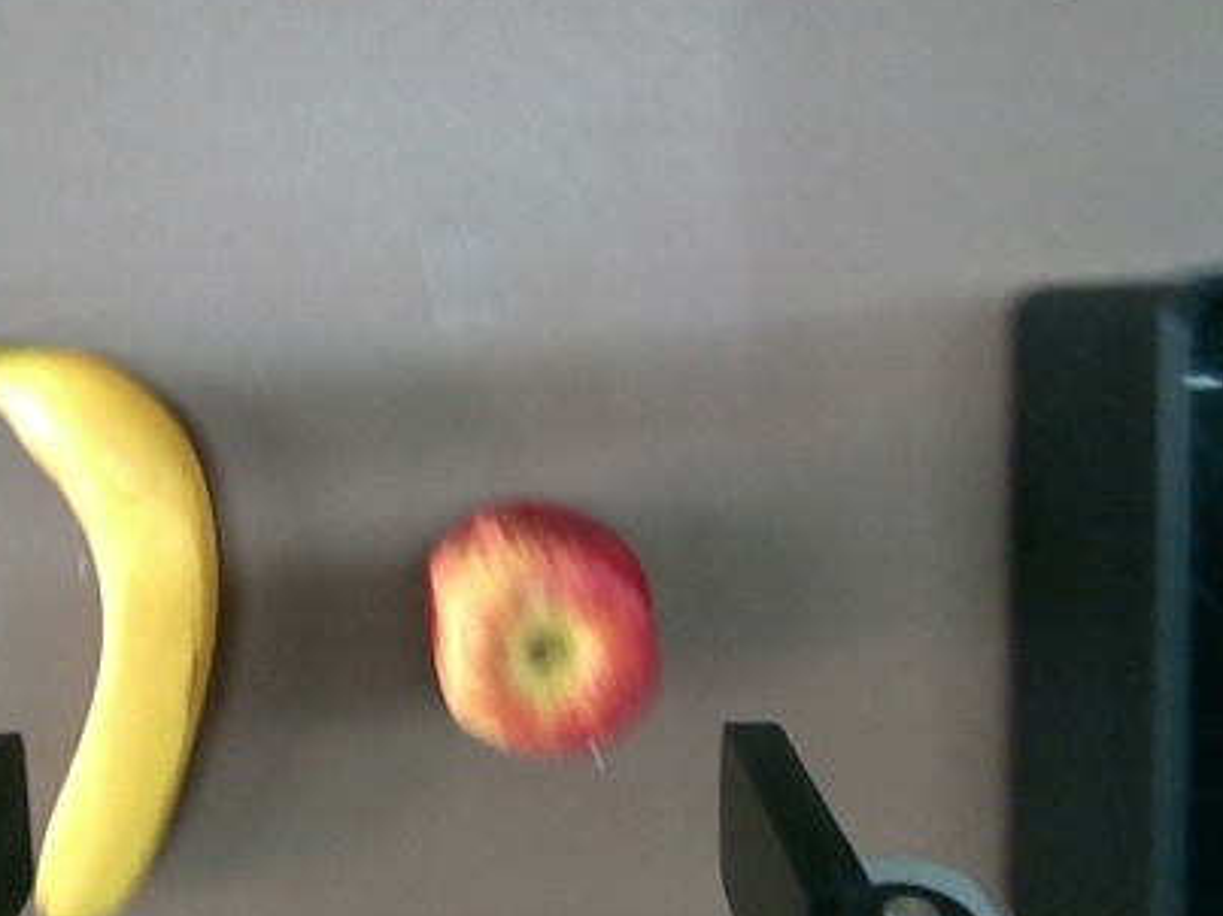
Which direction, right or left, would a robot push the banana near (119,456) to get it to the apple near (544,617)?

right

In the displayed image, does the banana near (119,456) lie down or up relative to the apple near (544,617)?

up

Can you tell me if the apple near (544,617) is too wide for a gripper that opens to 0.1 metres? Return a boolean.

False

